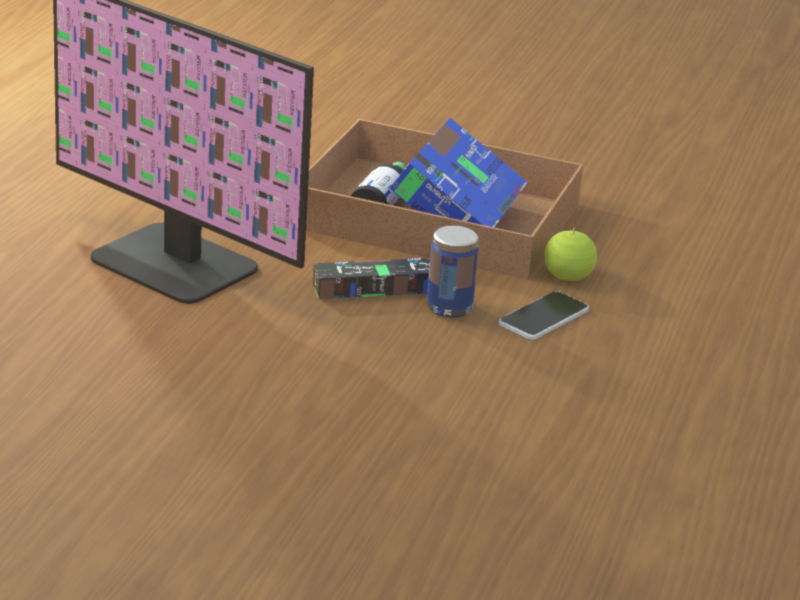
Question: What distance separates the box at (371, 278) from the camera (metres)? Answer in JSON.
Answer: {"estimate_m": 2.97}

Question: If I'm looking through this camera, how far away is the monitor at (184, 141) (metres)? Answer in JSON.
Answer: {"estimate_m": 2.92}

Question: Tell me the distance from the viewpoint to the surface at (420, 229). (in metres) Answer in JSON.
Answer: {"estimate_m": 3.09}

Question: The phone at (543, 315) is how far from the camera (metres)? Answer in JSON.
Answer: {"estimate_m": 2.95}

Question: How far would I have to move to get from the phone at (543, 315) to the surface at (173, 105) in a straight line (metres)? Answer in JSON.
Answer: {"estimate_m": 0.63}

